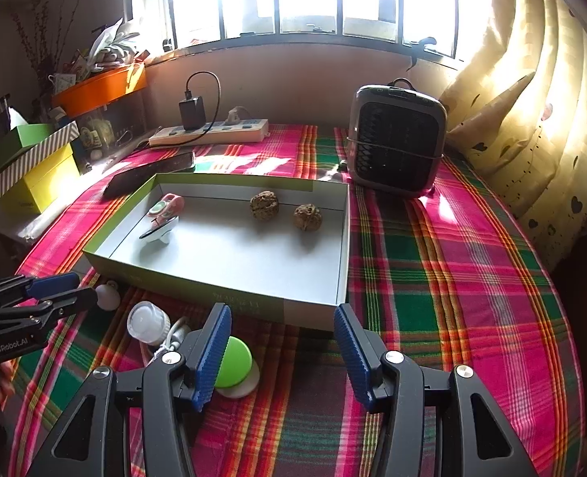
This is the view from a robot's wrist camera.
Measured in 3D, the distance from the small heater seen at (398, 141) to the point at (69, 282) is 36.8 cm.
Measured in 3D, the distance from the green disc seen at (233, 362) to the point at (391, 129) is 26.7 cm.
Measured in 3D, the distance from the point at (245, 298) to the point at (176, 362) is 8.6 cm.
